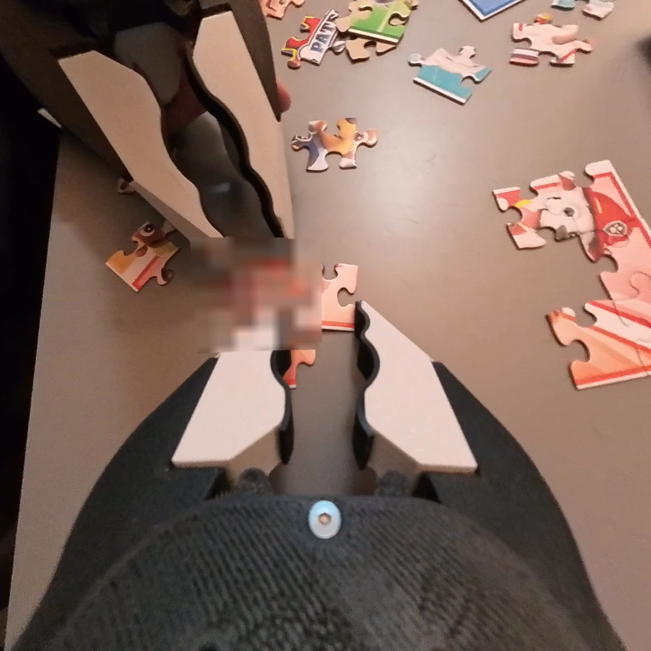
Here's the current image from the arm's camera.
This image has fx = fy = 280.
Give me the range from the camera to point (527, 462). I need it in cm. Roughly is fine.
6 centimetres
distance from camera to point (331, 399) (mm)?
147 millimetres
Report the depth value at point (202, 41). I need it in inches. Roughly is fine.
5 inches
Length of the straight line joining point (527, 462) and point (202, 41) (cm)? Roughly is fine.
18 centimetres
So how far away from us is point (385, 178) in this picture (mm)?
174 millimetres
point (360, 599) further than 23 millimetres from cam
Yes
